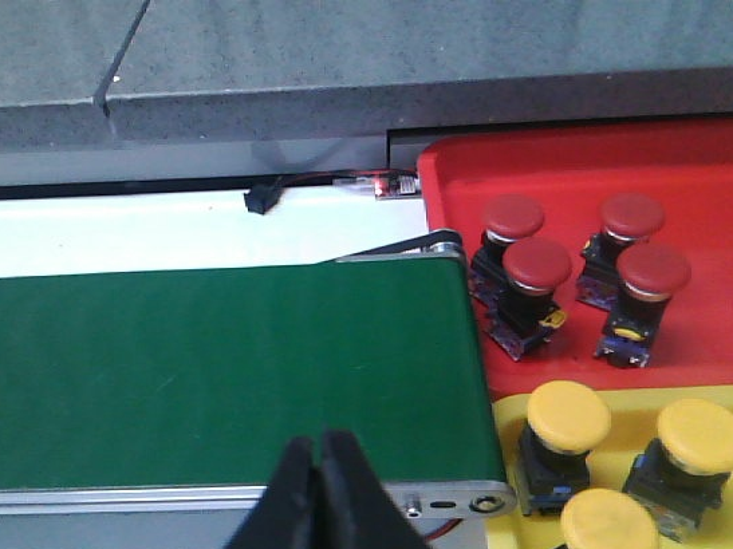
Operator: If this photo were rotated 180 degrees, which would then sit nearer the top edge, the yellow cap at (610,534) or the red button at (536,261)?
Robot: The yellow cap
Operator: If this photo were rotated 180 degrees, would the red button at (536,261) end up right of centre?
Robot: No
